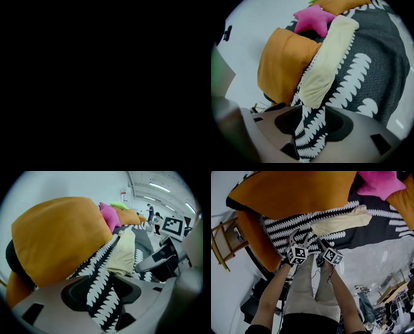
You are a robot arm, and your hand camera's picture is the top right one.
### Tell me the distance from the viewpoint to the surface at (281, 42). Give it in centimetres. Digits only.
18.1

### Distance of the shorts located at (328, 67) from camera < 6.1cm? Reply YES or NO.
NO

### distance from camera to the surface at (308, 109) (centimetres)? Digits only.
16.7

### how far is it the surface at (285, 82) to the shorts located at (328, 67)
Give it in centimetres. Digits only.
23.3

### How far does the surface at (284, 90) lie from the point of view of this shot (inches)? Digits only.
10.5

